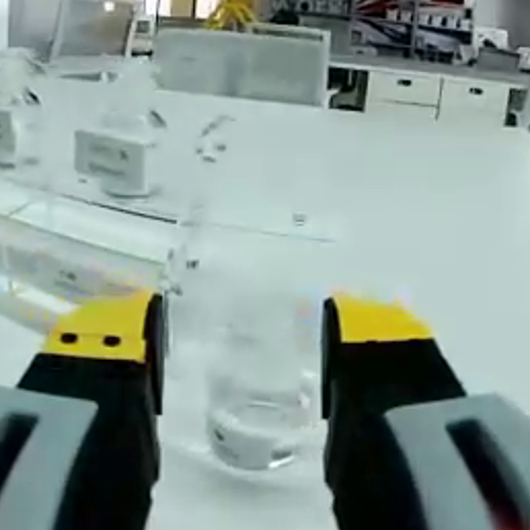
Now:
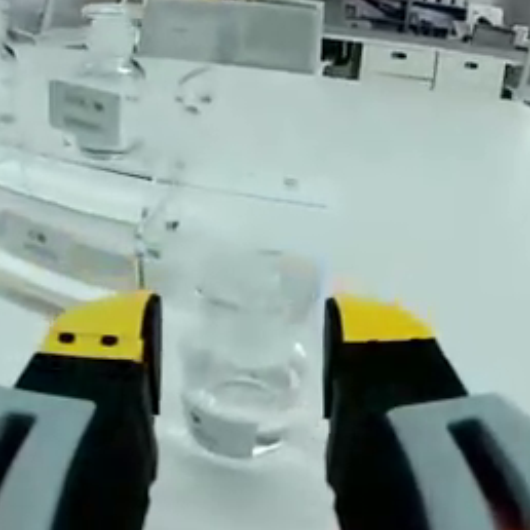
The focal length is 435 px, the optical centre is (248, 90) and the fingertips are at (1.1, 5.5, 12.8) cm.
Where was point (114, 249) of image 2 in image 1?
[141, 287]
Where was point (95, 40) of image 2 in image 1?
[118, 91]
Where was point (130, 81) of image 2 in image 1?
[150, 129]
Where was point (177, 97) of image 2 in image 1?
[197, 148]
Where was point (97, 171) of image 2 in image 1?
[123, 214]
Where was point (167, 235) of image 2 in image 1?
[188, 272]
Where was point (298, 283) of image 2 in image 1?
[310, 315]
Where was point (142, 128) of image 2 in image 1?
[163, 173]
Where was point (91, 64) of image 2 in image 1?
[114, 114]
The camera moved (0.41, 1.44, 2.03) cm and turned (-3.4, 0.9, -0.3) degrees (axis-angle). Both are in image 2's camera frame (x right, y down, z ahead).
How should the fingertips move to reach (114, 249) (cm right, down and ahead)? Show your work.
In image 1: (141, 287)
Lens distortion: significant, but it mostly cancels in the depth
Corrected for the turn = (141, 287) rotated by (3.4, -0.9, 0.3) degrees = (135, 257)
Shift in x = 135 − 114 = 21 px
Pixels from centre = 135 − 248 = -113 px
Depth = (focal length × move right − pixels from centre × move ahead) ÷ shift = (435 × 0.41 − (-113) × 2.03) ÷ 21 = (178.35 − (-229.39)) ÷ 21 = 407.74 ÷ 21 = 19.4 cm
Right of the camera ≈ -6.5 cm
Down from the camera ≈ 7.7 cm
Offset = (right, down, depth) − fingertips = (-6.5, 7.7, 19.4) − (1.1, 5.5, 12.8) = (-7.6, 2.2, 6.6) cm
If I closed now, would that point be between the fingertips? no
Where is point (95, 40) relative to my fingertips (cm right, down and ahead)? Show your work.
In image 1: (118, 91)
Lens distortion: too large to triangulate
Estimated depth ≈ 25.1 cm
Right of the camera ≈ -9.3 cm
Down from the camera ≈ -3.1 cm
Offset = (right, down, depth) − fingertips = (-9.3, -3.1, 25.1) − (1.1, 5.5, 12.8) = (-10.4, -8.6, 12.3) cm
If I closed now, would that point be between the fingertips? no
